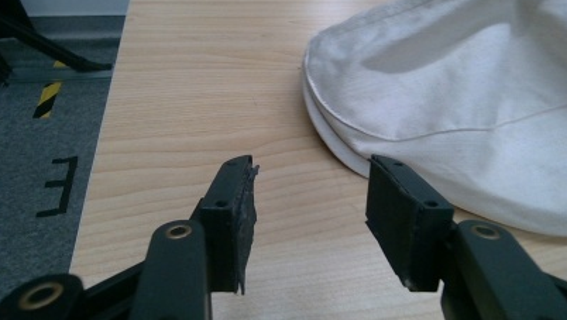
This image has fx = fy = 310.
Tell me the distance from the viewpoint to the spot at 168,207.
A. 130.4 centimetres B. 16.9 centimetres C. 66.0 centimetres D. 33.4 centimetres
B
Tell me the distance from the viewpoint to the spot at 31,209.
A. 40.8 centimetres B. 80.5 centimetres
B
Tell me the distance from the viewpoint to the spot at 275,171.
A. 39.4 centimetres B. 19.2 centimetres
B
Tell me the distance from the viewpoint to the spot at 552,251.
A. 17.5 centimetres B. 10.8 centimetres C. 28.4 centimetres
A
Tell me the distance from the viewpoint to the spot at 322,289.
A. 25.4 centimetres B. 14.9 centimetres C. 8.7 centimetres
B
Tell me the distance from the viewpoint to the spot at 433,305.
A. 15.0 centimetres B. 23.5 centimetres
A
